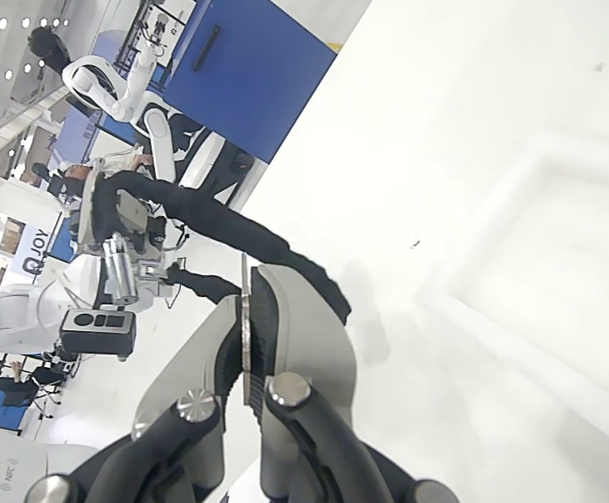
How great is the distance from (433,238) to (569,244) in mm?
129

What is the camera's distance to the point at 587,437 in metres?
0.260

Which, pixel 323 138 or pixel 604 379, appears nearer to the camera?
pixel 604 379

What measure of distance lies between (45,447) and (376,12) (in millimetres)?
858

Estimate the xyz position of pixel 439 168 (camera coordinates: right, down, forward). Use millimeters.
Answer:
(145, -88, 473)

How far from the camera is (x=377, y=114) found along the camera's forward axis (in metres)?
0.617

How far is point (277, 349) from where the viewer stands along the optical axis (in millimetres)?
102

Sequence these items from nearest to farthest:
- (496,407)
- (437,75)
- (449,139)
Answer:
1. (496,407)
2. (449,139)
3. (437,75)

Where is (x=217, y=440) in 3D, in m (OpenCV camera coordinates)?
(-0.017, 0.040, 0.080)

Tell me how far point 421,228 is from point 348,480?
404mm

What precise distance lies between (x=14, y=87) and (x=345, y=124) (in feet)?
22.386

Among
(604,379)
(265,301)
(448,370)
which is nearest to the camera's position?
(265,301)

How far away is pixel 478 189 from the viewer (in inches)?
16.52

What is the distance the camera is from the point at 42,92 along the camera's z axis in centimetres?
564.8

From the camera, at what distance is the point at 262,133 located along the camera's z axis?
140.7 cm

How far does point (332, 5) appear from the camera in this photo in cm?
285.8

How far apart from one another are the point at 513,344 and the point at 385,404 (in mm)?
135

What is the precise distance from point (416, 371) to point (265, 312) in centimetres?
29.3

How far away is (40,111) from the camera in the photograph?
5379 millimetres

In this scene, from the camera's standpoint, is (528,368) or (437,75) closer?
(528,368)

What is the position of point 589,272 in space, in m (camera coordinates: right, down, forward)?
(0.190, 0.015, 0.298)

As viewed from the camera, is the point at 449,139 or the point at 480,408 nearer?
the point at 480,408

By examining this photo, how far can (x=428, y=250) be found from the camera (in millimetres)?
430
